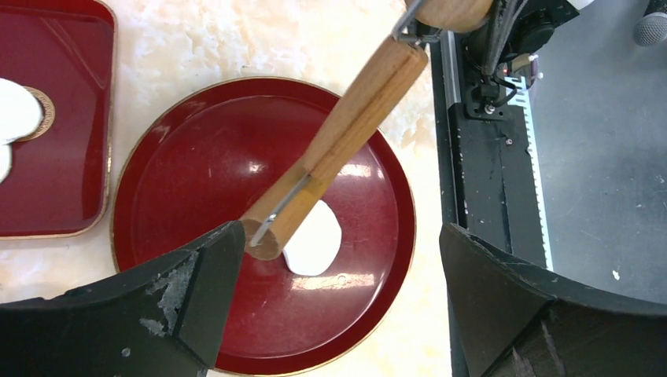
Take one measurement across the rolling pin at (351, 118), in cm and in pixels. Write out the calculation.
True size ≈ 13.1 cm
Edge pixels: (248, 251), (410, 44)
Size in the image = sqrt((410 - 248)^2 + (251 - 44)^2) = 263 px
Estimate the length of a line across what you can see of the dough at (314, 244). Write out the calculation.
True size ≈ 7.3 cm
Edge pixels: (295, 272), (335, 217)
Size in the image = sqrt((335 - 295)^2 + (272 - 217)^2) = 68 px
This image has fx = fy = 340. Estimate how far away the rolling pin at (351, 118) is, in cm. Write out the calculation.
Distance from the camera = focal length * true size / size in the image = 340 * 13.1 / 263 = 16.9 cm
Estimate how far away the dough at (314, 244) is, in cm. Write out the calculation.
Distance from the camera = focal length * true size / size in the image = 340 * 7.3 / 68 = 36.5 cm
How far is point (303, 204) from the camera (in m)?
0.200
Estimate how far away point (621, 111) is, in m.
0.557
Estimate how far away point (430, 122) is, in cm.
44.8
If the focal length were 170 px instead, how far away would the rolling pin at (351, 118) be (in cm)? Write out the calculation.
Distance from the camera = focal length * true size / size in the image = 170 * 13.1 / 263 = 8.5 cm
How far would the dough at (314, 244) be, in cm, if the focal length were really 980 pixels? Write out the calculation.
Distance from the camera = focal length * true size / size in the image = 980 * 7.3 / 68 = 105.2 cm
